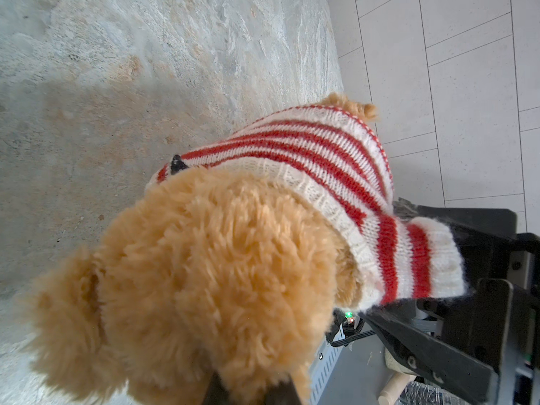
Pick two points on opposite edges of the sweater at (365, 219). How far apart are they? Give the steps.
Real size ≈ 14.3 cm
Endpoints: (229, 137), (463, 279)
Apparent size = √((463 − 229)² + (279 − 137)²) = 274 px
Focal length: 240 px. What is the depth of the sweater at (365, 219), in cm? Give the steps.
Distance = focal length × real size / apparent size = 240 × 14.3 / 274 = 12.5 cm
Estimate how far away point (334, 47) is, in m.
0.581
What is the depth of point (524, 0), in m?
0.446
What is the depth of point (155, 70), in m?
0.219
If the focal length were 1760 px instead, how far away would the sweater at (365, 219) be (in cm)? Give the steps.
Distance = focal length × real size / apparent size = 1760 × 14.3 / 274 = 91.9 cm
